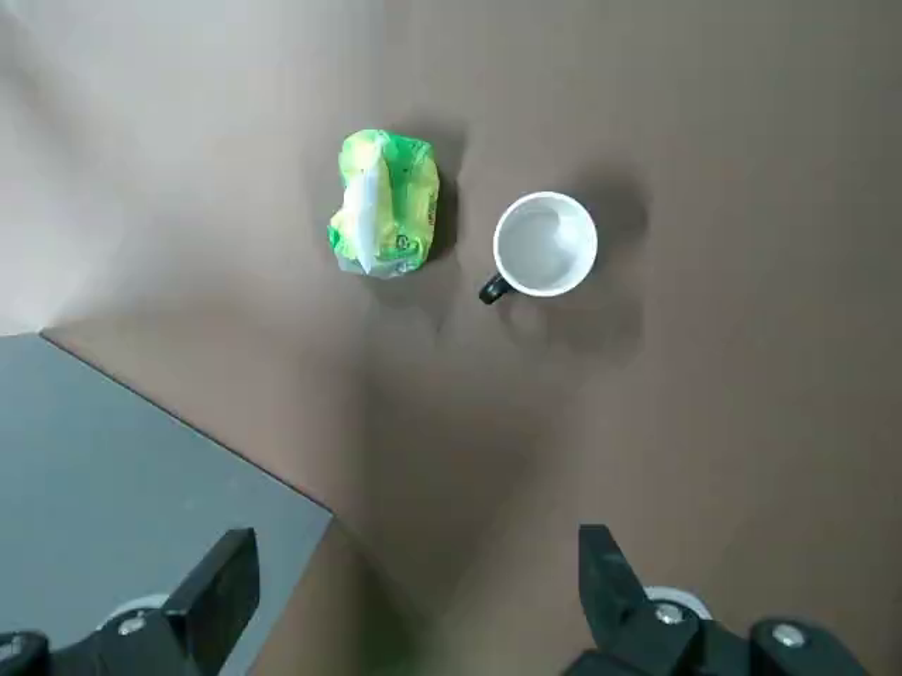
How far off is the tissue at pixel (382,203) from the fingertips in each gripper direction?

0.059 m to the left, then 0.141 m up, then 0.379 m forward

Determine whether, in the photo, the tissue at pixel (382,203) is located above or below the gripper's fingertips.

above

